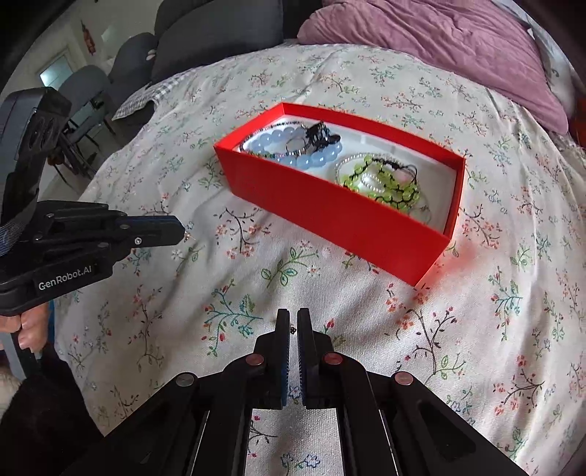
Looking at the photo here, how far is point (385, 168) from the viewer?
0.470 ft

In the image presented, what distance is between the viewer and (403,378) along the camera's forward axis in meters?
0.064

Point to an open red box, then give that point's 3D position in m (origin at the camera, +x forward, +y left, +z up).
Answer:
(329, 216), at (0.141, -0.023, 0.026)

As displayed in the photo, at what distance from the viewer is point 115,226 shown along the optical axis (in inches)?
4.33

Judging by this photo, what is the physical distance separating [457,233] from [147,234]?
23.6 centimetres

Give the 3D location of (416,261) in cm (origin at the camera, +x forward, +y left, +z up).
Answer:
(12.1, -7.3, -0.2)

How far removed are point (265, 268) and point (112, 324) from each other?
159mm

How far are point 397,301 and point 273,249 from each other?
0.097 m

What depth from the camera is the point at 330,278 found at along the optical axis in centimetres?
15.2

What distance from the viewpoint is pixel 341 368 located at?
7.2 cm

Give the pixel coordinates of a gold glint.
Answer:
(188, 236)

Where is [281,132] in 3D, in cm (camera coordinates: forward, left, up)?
(18.0, 1.1, 11.2)

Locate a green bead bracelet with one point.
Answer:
(388, 182)

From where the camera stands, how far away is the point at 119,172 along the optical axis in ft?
1.008

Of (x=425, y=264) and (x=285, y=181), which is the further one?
(x=285, y=181)

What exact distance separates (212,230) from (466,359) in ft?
0.731

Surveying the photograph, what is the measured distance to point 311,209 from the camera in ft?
0.486

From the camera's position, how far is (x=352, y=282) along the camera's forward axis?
0.148m

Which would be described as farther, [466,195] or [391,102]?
[391,102]

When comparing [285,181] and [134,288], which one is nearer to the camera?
[285,181]
